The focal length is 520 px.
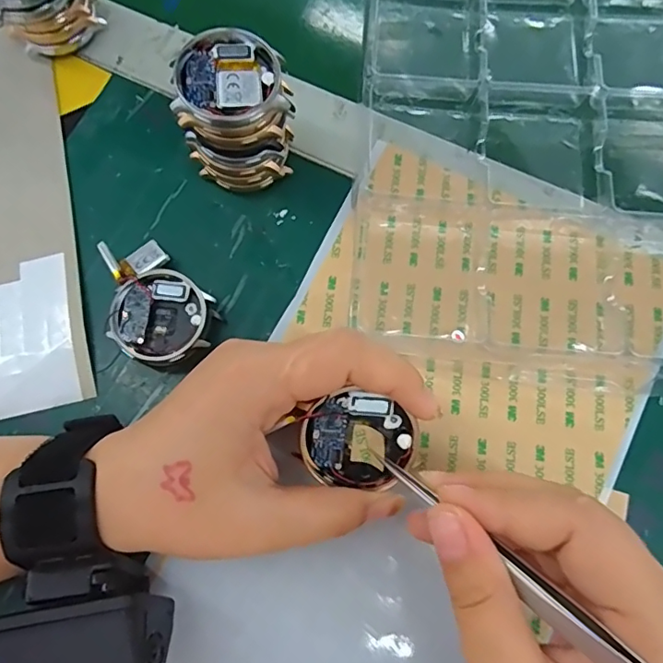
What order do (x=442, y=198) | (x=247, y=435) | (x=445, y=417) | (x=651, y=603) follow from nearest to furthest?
1. (x=651, y=603)
2. (x=247, y=435)
3. (x=445, y=417)
4. (x=442, y=198)

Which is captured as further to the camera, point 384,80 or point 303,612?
point 384,80

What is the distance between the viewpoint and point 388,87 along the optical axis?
0.283 m

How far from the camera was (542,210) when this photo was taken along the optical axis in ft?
0.890

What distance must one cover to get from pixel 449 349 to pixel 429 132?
0.122 m

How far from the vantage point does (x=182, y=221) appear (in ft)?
0.906

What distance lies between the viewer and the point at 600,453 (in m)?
0.240

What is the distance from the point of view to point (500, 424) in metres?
0.245

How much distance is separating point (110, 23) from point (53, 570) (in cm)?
29.5

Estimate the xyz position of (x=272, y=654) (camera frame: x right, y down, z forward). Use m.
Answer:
(-0.025, 0.137, 0.218)

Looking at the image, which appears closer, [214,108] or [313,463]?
[313,463]

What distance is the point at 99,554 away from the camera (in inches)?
7.59

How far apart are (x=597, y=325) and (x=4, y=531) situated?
26.5 centimetres

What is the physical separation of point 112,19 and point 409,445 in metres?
0.298

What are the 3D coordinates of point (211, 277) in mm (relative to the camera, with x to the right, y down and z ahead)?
(-61, -28, 266)

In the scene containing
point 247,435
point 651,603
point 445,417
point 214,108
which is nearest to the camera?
point 651,603

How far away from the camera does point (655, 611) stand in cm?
13.8

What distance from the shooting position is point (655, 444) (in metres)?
0.242

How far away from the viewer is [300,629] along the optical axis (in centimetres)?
22.2

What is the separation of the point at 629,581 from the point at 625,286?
160 mm

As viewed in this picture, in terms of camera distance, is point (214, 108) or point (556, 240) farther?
point (556, 240)

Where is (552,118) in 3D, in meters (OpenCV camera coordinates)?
(0.120, -0.116, 0.290)

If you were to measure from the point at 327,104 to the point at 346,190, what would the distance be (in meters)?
0.056
